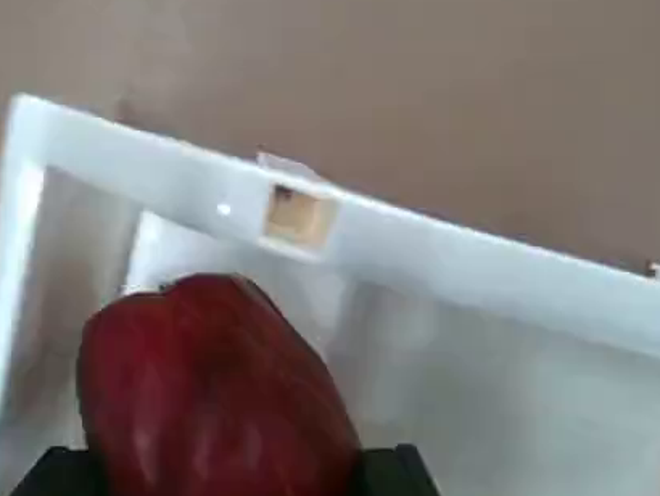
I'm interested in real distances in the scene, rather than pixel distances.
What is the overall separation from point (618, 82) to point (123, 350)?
17.2 centimetres

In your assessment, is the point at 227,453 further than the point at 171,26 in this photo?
No

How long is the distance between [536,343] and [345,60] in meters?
0.114

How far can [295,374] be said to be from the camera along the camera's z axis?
0.132 meters

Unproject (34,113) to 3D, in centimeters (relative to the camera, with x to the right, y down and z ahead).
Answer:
(-6.3, -2.9, 12.8)

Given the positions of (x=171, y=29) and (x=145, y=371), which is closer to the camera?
(x=145, y=371)

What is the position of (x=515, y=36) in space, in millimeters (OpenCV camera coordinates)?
(57, -65, 200)

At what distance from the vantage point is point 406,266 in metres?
0.094

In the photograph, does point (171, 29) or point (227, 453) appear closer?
point (227, 453)

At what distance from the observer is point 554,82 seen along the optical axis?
0.668ft

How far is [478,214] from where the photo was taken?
0.682ft

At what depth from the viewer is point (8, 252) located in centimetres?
13.4

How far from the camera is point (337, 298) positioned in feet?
0.679

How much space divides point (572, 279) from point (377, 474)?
56mm

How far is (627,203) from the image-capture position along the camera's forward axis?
0.213 meters

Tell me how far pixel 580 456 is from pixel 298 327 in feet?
0.365

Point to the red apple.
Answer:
(218, 446)

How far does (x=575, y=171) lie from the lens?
20.9 centimetres
